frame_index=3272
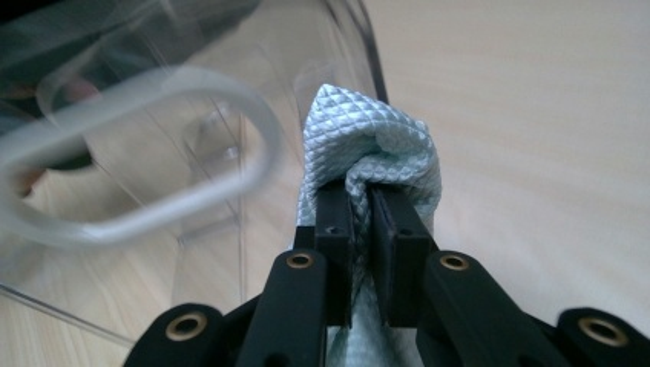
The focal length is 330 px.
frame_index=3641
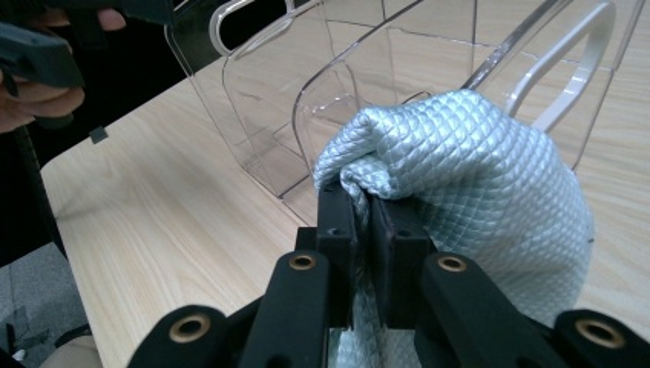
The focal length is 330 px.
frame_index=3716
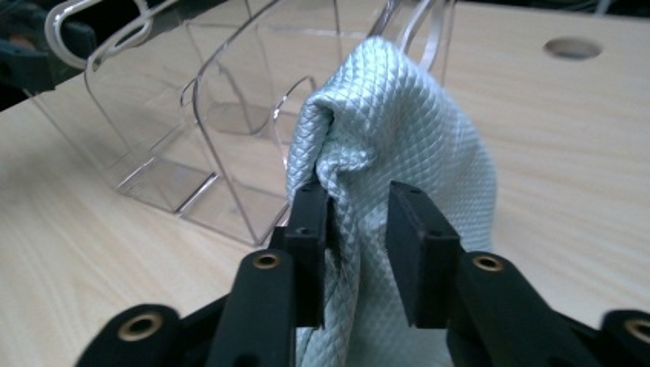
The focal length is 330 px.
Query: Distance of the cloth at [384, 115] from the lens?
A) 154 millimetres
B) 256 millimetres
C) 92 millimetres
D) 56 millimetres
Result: C
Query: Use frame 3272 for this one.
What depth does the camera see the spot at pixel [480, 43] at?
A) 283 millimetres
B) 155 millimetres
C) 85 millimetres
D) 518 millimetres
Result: A
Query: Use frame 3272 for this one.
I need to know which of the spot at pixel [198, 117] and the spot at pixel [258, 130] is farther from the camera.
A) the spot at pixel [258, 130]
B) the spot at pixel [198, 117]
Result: B
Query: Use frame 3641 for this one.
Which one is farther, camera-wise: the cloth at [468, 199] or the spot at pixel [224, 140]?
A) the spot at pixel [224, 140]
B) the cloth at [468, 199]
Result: A
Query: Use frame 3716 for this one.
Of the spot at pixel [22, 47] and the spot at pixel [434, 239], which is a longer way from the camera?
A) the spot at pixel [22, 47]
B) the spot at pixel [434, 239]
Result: A
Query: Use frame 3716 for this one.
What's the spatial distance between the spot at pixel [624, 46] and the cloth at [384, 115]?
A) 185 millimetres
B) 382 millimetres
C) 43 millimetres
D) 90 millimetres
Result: B
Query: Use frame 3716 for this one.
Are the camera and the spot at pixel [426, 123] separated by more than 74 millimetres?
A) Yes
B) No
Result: A
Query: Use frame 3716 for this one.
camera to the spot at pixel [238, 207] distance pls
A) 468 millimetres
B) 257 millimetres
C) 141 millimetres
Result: B
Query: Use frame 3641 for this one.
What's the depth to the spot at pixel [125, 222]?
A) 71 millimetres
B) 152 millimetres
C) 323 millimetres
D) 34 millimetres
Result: C
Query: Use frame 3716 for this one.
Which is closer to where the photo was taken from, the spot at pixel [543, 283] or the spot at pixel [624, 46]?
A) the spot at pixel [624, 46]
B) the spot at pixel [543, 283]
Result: B
